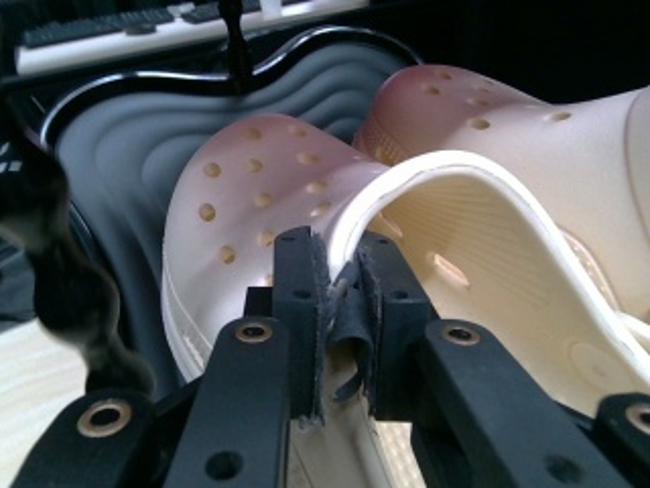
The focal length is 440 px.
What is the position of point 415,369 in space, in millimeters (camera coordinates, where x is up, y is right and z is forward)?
(-21, 15, 77)

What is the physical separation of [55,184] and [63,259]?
0.050ft

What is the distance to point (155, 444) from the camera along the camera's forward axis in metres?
0.057

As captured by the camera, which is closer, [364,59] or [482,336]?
[482,336]

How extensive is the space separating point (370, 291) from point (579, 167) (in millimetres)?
88

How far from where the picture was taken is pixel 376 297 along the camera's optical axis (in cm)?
8.1

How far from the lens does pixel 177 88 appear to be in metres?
0.289

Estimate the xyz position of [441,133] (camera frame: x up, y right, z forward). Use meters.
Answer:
(0.047, 0.049, 0.191)

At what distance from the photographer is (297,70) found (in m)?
0.320

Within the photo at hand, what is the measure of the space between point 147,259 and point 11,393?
22.5 centimetres

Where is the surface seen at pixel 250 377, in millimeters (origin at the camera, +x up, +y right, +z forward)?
(-18, -10, 61)

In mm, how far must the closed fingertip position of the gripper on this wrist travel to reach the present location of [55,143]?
226

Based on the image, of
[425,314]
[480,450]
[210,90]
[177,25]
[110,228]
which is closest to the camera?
[480,450]

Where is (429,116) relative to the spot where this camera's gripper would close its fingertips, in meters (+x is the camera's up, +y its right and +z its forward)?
(0.063, 0.044, 0.083)

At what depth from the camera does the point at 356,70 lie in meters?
0.336

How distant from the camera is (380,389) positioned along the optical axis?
0.079m

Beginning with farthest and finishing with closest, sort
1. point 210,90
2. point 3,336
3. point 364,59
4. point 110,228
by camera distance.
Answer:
point 3,336 → point 364,59 → point 210,90 → point 110,228

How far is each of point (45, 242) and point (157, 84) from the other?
241 millimetres

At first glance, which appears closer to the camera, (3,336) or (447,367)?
(447,367)

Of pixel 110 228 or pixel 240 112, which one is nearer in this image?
pixel 110 228

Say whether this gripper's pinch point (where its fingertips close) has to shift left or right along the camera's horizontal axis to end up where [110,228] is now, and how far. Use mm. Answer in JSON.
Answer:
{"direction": "left", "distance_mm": 126}

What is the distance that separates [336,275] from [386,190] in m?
0.024

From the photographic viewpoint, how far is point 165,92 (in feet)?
0.936

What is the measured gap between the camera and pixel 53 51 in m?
1.097

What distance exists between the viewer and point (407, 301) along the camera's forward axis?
78 mm

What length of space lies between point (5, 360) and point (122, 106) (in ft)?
0.922

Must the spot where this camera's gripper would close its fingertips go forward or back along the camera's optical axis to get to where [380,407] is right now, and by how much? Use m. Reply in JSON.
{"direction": "back", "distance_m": 0.034}
